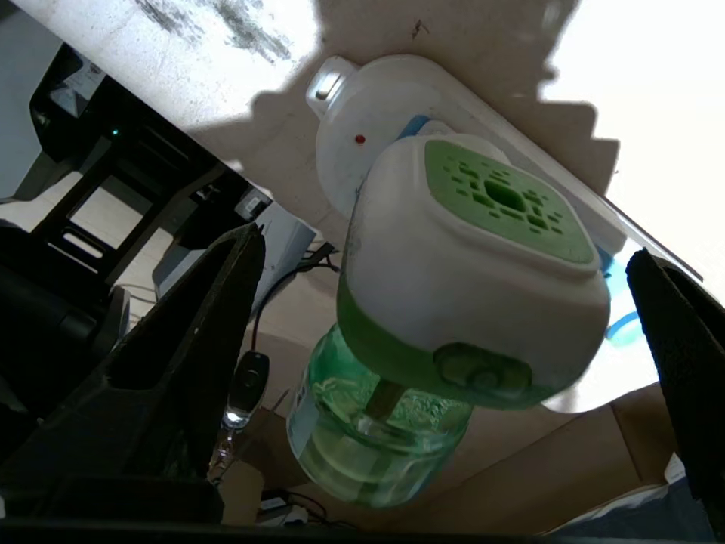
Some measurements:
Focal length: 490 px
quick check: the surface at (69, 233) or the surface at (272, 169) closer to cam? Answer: The surface at (272, 169).
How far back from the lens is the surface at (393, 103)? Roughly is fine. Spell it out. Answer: One hundred forty-two millimetres.
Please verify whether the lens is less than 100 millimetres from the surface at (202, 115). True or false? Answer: False.
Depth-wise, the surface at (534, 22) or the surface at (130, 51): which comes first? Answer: The surface at (534, 22).
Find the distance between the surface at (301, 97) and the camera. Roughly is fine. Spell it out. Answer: One hundred seventy-three millimetres.
